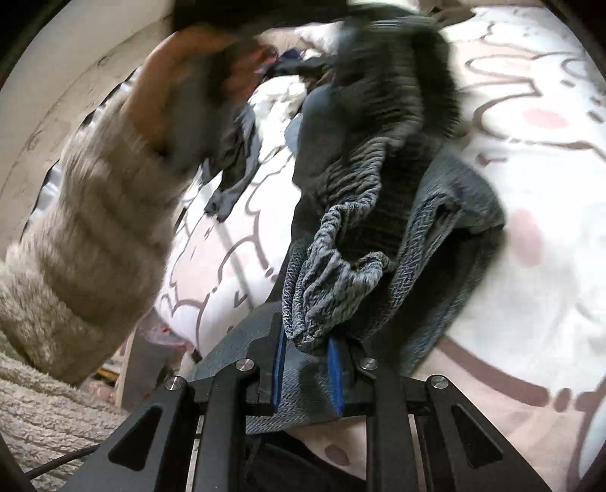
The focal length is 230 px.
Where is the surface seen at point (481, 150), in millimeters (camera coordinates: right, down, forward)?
(173, -107, 161)

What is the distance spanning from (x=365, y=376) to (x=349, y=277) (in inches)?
1.43

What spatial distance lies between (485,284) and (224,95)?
8.10 inches

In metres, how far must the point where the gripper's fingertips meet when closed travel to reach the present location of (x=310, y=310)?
0.04

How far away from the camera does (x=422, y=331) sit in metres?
0.12

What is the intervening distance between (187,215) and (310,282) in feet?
2.33

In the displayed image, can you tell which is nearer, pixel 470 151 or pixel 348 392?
pixel 348 392

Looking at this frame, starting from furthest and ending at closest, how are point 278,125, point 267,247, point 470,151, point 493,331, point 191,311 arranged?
point 278,125
point 191,311
point 267,247
point 470,151
point 493,331

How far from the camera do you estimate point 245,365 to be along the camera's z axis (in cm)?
7.4

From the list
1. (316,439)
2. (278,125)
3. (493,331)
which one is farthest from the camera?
(278,125)

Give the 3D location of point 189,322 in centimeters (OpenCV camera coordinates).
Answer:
(-20.3, 10.9, 36.3)

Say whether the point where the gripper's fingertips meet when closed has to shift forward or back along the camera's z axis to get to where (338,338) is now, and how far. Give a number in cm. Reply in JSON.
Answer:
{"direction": "back", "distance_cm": 3.9}

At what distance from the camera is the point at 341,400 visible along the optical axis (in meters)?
0.06

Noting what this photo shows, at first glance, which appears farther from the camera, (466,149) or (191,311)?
(191,311)

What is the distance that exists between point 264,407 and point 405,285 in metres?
0.08

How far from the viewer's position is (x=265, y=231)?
13.24 inches

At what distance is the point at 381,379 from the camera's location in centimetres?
6.5

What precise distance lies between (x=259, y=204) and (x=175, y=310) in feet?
0.91

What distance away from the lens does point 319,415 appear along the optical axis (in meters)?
0.10

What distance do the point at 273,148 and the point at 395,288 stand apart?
451 millimetres

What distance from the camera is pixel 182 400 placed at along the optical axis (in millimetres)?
55

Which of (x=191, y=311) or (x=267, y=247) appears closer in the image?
(x=267, y=247)

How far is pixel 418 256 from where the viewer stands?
0.312ft

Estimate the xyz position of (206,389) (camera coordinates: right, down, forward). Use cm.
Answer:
(-3.4, 4.5, 6.6)

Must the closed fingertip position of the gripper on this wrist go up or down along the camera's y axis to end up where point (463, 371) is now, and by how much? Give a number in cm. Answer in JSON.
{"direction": "down", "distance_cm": 3.2}

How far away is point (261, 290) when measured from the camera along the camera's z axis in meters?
0.27

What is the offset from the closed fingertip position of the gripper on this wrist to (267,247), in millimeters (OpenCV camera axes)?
(-52, -53, 183)
